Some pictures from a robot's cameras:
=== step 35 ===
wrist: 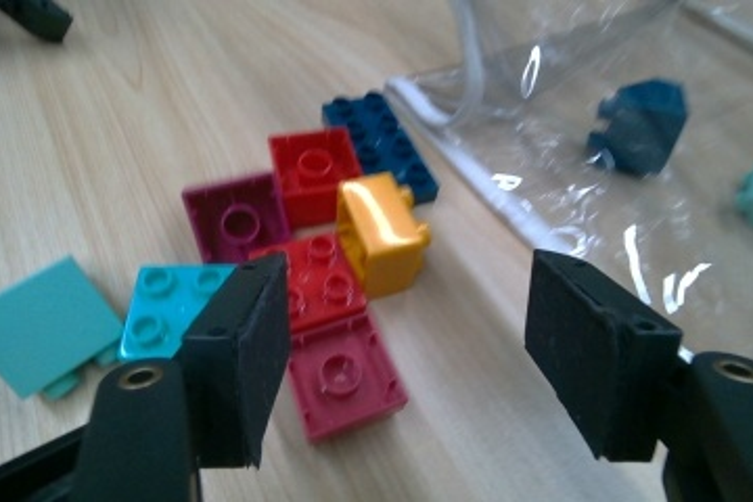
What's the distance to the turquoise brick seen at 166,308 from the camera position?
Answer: about 140 millimeters
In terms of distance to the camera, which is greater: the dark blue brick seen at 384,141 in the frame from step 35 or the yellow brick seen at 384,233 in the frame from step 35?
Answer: the dark blue brick
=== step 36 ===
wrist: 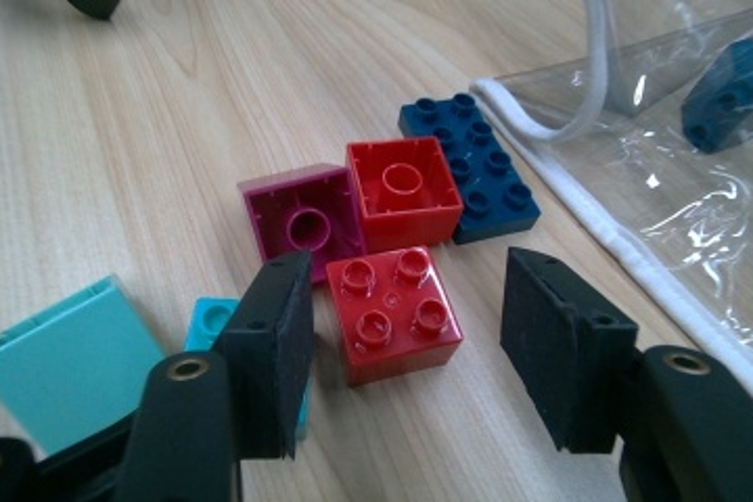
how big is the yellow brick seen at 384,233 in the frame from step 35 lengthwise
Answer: about 42 millimeters
